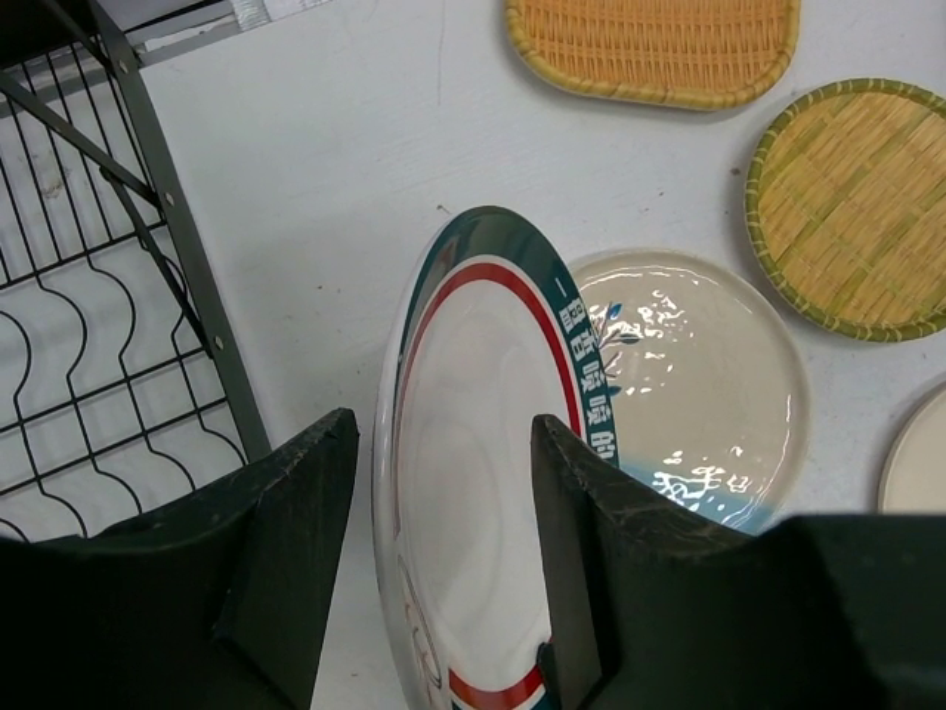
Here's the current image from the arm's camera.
[request] Left or right: which way does the woven plate near <711, 55> travel to reach the dish rack near <129, 407> in this shot?
[reply] Left.
[request] Toward the dish rack near <129, 407>, does the woven plate near <711, 55> need to move up or down in the image?
[reply] Down.
[request] If we drive the gripper forward 20 centimetres, do the fingertips stop short of the point where they'd be even with the dish rack near <129, 407>?
[reply] No.
